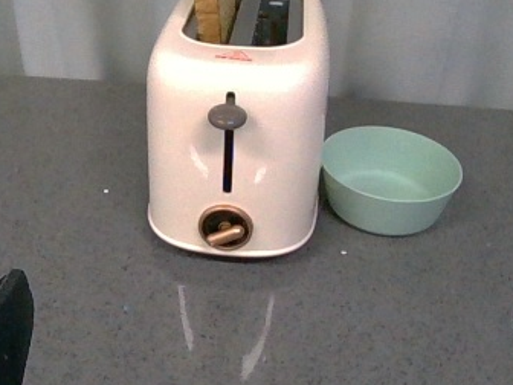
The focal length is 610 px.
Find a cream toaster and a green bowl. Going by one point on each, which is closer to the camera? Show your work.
Cream toaster: pixel (237, 109), depth ≈ 37.5 cm
Green bowl: pixel (390, 177), depth ≈ 57.5 cm
Comparison: 37.5 < 57.5
Answer: cream toaster
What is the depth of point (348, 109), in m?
0.729
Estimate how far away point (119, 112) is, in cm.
69.7
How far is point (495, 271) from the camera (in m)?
0.471
